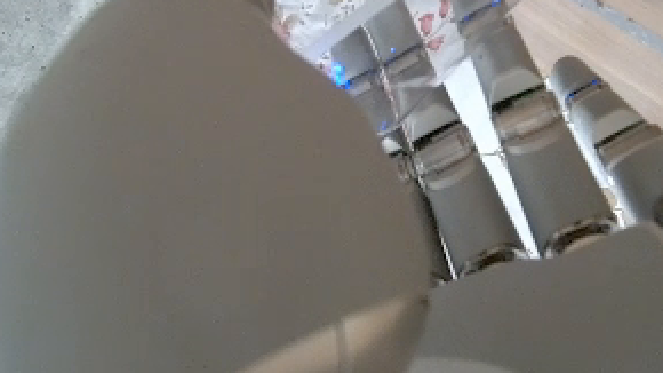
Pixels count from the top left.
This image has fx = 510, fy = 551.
> Report the depth value at pixel <622, 33>. (in cm)
22.1 centimetres
> camera distance: pixel <652, 49> less than pixel <652, 85>? True or false?
true
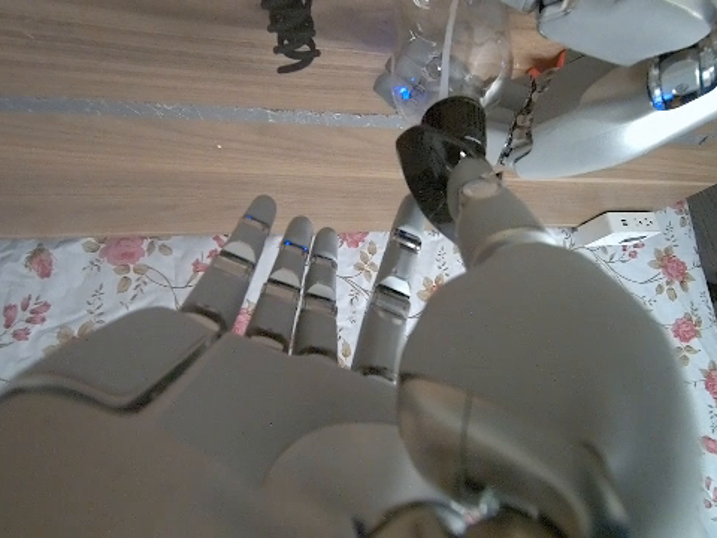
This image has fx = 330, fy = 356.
> Report the depth value at pixel <366, 235>. (in cm)
62.6 centimetres
> camera distance: pixel <82, 66> less than pixel <9, 174>? True or false?
true
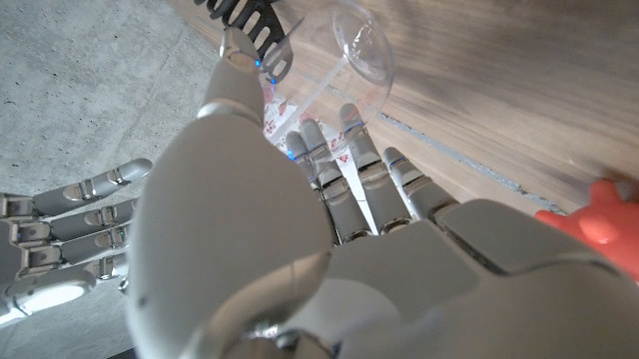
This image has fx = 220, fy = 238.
> Report the depth value at pixel <447, 146>. (in cm)
21.7 centimetres
> camera distance: pixel <153, 49> less than pixel <317, 68>? True or false?
false
